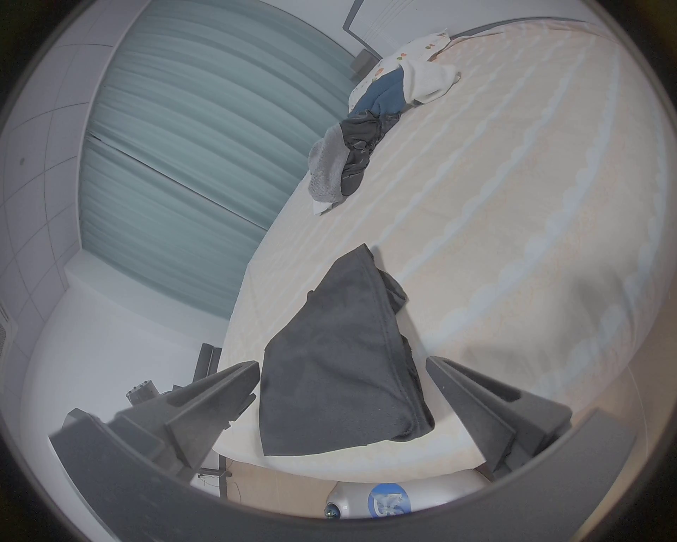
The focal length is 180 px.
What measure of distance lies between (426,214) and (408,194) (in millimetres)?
57

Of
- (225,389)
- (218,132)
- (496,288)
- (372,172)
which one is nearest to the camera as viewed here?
(225,389)

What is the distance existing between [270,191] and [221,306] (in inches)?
67.86

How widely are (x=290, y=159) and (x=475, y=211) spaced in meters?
1.594

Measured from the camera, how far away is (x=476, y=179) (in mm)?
154

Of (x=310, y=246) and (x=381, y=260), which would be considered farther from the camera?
(x=310, y=246)

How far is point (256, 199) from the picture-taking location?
1516 mm

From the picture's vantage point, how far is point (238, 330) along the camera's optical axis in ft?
2.485

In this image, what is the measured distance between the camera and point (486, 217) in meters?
0.134

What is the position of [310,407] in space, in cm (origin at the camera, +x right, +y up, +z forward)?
(-3.0, -14.4, 16.7)

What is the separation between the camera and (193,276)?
6.077 feet

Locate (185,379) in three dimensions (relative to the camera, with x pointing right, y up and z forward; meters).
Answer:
(-2.019, -1.430, 1.756)

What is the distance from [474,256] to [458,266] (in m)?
0.016

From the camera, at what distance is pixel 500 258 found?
114mm

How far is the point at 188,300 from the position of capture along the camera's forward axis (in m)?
2.049

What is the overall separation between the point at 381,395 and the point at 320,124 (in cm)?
169.4

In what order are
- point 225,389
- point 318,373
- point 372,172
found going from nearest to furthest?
point 225,389
point 318,373
point 372,172

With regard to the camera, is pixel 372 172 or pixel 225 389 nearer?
pixel 225 389

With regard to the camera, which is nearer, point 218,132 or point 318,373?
point 318,373

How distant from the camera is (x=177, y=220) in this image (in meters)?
1.423

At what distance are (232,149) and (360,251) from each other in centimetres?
164.7

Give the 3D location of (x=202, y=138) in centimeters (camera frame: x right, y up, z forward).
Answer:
(-112.1, 109.3, 108.0)

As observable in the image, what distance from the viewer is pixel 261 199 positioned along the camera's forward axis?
152.4 centimetres
